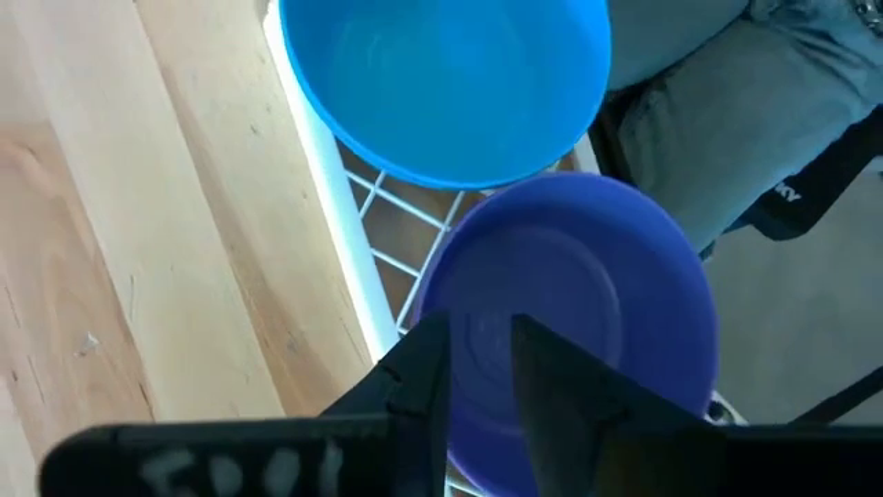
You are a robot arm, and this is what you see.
jaw alignment to the blue bowl at (455, 84): left by 0.01 m, up by 0.06 m
